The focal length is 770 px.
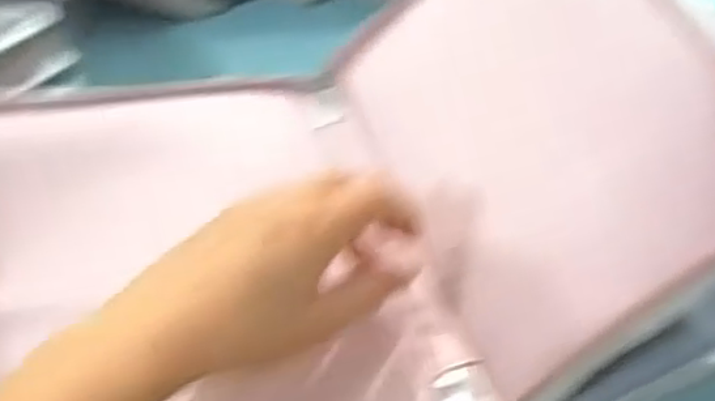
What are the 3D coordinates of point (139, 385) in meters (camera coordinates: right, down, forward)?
(-0.075, 0.067, 0.305)

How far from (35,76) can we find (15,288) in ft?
0.524

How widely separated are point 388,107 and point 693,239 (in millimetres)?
225

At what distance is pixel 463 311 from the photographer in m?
0.415

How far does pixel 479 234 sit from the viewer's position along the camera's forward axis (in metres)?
0.421

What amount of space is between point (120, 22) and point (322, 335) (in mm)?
396

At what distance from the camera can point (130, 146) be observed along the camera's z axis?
49.9 cm

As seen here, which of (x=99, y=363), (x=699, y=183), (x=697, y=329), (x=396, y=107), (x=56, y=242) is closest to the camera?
(x=99, y=363)

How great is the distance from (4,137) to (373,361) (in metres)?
0.233

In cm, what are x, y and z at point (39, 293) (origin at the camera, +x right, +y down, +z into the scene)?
(-15.2, 4.7, 43.8)

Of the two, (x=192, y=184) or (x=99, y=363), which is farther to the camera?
(x=192, y=184)

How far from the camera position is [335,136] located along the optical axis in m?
0.520

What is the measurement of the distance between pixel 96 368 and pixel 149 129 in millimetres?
231

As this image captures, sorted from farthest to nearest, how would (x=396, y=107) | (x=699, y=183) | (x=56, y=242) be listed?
(x=396, y=107) → (x=56, y=242) → (x=699, y=183)

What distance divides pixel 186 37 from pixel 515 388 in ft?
1.337

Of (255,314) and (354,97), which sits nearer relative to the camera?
(255,314)

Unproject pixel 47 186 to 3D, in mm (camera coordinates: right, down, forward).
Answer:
(-159, -7, 468)

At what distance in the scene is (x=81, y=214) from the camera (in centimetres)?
46.9

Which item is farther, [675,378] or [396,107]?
[396,107]

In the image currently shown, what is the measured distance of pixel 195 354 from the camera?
0.316 metres

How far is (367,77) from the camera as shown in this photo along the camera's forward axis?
0.529 m

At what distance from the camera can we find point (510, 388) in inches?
14.98

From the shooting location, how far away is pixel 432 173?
1.495 feet
